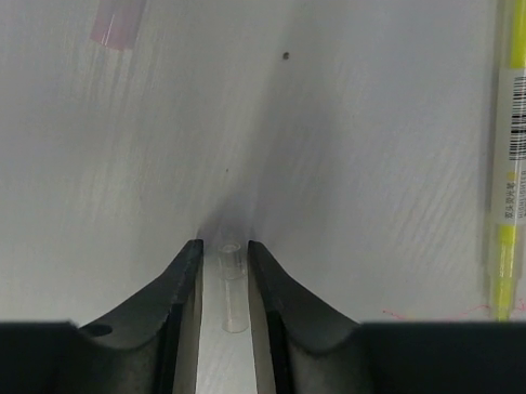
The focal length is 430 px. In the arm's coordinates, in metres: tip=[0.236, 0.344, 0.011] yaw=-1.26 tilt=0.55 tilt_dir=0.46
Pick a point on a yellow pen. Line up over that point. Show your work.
Yellow pen: pixel (514, 83)
Where the gripper would land: (224, 249)
Gap right in the picture ≈ 0.085 m
Gap up in the picture ≈ 0.057 m
Picture right, in the arm's axes = (cos(yaw), sin(yaw)) = (cos(-1.26), sin(-1.26)) = (0.306, -0.952)
Picture up, in the arm's axes = (-sin(yaw), cos(yaw)) = (0.952, 0.306)
Move = gap right × picture right + gap up × picture up = 0.085 × (0.306, -0.952) + 0.057 × (0.952, 0.306) = (0.080, -0.063) m
New position = tip + move = (0.236, 0.344) + (0.080, -0.063) = (0.316, 0.281) m
Length of the move = √(0.080² + (-0.063)²) = 0.102 m
Lined up already (within 0.02 m)? 0.102 ≥ 0.02, so no
